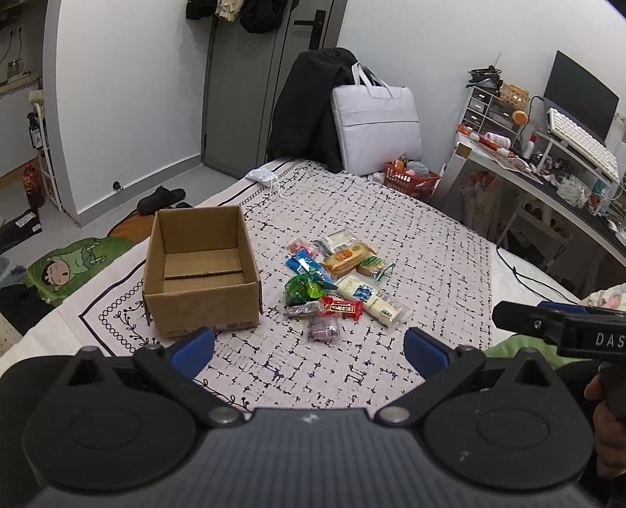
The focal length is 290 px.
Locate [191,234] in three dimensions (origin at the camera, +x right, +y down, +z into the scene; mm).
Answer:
(-214, -47, 497)

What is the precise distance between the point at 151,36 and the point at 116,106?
38.5cm

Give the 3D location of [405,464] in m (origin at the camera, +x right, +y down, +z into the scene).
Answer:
(0.018, 0.039, 0.043)

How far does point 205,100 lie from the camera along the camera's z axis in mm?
1495

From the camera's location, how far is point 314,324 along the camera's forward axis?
421 millimetres

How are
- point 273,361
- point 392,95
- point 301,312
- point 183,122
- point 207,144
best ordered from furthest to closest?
point 207,144 → point 183,122 → point 392,95 → point 301,312 → point 273,361

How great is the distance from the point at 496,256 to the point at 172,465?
2.762ft

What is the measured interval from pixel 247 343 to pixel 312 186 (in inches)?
19.31

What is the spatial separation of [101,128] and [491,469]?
1535mm

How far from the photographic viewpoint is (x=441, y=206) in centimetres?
92.9

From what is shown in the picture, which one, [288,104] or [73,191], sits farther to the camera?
[73,191]

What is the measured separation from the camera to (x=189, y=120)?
1.481m

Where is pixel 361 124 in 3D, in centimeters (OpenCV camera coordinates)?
(15.6, -40.9, 79.9)

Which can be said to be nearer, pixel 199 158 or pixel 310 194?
pixel 310 194

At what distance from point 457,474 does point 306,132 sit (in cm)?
85.6

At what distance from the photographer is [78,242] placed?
103.0 centimetres

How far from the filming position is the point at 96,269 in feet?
3.117

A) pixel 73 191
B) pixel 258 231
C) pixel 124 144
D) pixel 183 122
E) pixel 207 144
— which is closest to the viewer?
pixel 258 231

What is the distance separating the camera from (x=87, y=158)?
39.39 inches

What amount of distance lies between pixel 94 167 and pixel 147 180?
1.184 ft

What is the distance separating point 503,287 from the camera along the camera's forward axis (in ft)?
1.947

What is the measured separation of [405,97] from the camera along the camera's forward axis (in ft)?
2.892

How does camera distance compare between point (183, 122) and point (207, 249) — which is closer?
point (207, 249)
